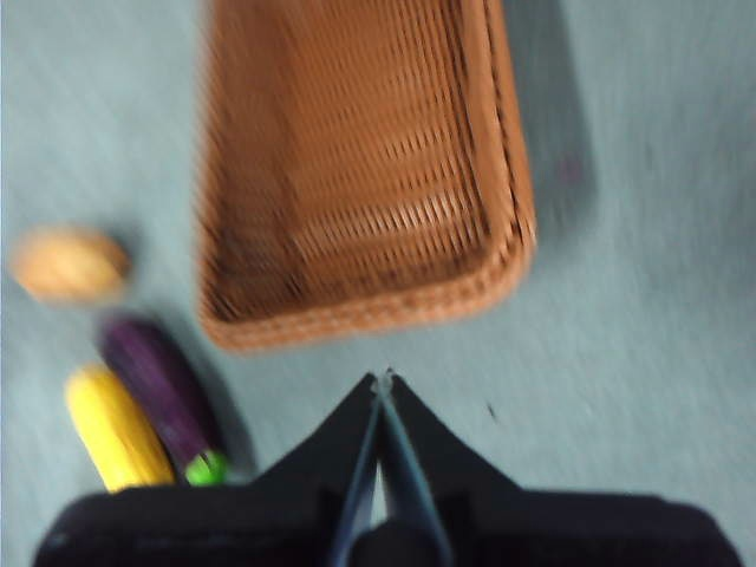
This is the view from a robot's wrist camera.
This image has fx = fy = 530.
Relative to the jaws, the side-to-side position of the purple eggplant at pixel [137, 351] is 17.6 centimetres left.
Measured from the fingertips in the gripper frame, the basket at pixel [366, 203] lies 1.2 centimetres left, 0.1 centimetres up and 20.0 centimetres forward.
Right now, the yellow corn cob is 29.2 centimetres from the gripper tips.
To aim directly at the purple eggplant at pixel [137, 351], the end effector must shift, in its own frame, down.
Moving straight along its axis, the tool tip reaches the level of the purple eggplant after 22.1 centimetres.
